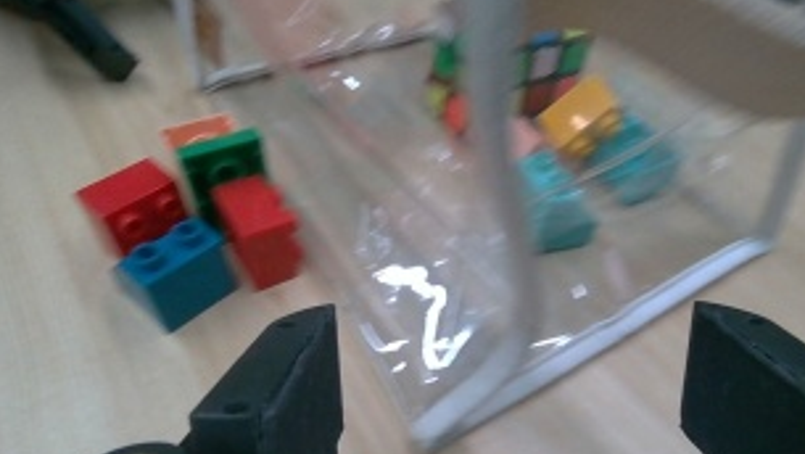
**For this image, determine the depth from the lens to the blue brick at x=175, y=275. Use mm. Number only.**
202

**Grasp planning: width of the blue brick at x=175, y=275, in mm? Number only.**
33

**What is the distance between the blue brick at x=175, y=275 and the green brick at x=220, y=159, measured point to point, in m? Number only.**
0.050

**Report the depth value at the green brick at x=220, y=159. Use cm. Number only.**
22.1

